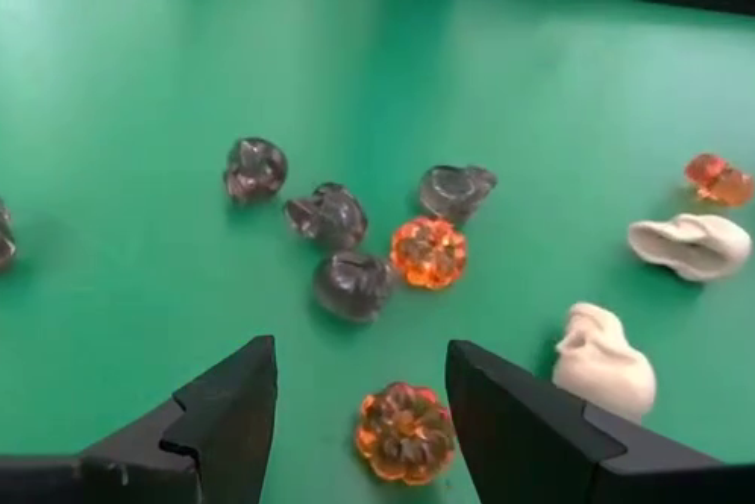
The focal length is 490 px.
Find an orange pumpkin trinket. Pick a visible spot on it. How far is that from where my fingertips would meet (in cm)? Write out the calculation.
Where the fingertips would meet: pixel (367, 358), depth ≈ 10.9 cm
Orange pumpkin trinket: pixel (405, 433), depth ≈ 11.3 cm
Ahead = object depth - fingertip depth = 11.3 - 10.9 = 0.4 cm
Right of the fingertips ≈ 0.9 cm
Down from the fingertips ≈ 1.8 cm
Total distance = √(ahead² + right² + down²) = √(0.4² + 0.9² + 1.8²) = 2.1 cm
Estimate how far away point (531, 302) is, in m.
0.152
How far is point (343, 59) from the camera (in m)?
0.230
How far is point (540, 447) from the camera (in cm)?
6.7
